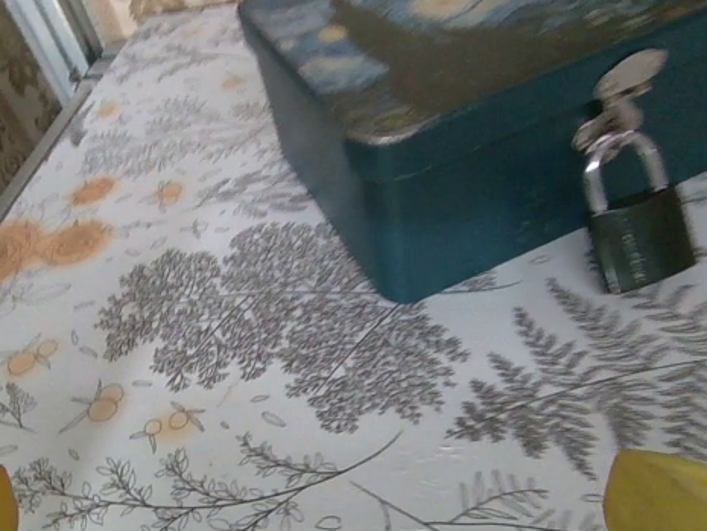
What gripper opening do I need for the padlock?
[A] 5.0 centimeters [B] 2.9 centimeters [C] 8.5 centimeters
[B]

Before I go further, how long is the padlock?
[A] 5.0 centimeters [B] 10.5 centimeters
[A]

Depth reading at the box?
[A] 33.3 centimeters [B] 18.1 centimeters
[B]

